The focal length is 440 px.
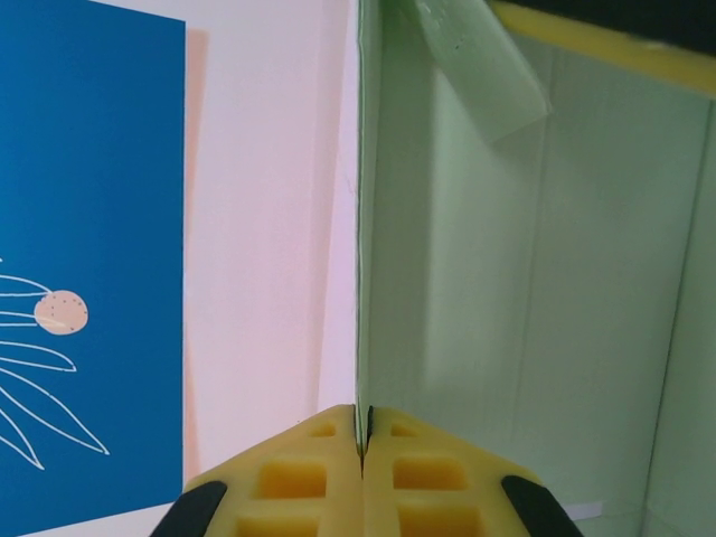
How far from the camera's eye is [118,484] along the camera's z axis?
38.6cm

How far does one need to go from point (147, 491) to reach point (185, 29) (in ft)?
1.302

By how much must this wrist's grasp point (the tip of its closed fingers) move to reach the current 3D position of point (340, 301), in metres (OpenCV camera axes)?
(-0.017, -0.006, 0.283)

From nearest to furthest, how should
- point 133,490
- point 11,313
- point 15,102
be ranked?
point 15,102 < point 11,313 < point 133,490

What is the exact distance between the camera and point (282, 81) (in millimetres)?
368

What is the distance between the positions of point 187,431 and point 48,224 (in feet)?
0.692

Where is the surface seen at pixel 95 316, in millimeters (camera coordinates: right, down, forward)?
(-212, 39, 351)

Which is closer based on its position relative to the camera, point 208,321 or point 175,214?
point 175,214

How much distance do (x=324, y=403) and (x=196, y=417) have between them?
0.118m

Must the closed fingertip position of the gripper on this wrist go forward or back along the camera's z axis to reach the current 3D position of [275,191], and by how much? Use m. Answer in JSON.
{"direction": "forward", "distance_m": 0.293}

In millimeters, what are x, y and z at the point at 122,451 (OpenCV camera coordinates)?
(-207, 161, 382)

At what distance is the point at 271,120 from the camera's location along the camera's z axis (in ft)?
1.221

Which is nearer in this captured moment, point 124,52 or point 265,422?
point 124,52

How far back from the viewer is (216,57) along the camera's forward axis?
0.347m

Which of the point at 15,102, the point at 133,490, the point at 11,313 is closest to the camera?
the point at 15,102

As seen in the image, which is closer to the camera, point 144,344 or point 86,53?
point 86,53

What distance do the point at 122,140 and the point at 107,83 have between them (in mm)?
41

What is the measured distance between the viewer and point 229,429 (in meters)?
0.416

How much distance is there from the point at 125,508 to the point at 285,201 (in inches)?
12.28

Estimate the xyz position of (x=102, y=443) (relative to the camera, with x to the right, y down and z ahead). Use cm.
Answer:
(-22.0, 15.1, 37.3)

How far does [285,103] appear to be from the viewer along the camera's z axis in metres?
0.373

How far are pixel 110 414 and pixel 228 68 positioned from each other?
30.5 centimetres

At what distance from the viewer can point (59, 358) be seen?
347 mm

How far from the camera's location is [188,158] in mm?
354

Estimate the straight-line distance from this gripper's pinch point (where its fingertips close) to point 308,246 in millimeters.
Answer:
323

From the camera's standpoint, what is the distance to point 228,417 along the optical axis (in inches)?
16.30

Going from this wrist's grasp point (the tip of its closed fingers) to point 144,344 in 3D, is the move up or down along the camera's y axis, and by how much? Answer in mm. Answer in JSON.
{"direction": "down", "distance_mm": 30}
